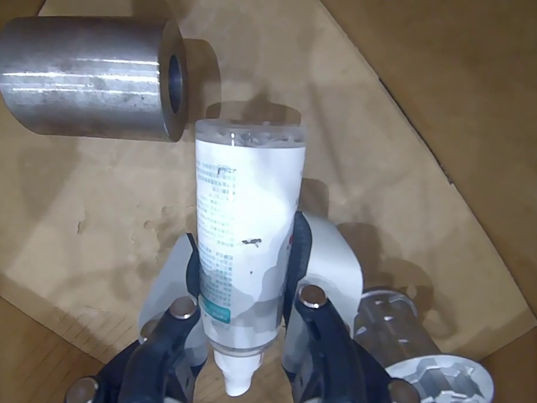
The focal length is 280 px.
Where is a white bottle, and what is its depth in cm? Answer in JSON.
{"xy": [249, 168], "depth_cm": 8.5}
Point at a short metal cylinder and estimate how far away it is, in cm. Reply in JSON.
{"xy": [96, 76], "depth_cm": 8.0}
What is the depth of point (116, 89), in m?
0.081
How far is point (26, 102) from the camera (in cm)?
8.3
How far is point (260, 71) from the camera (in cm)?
10.9
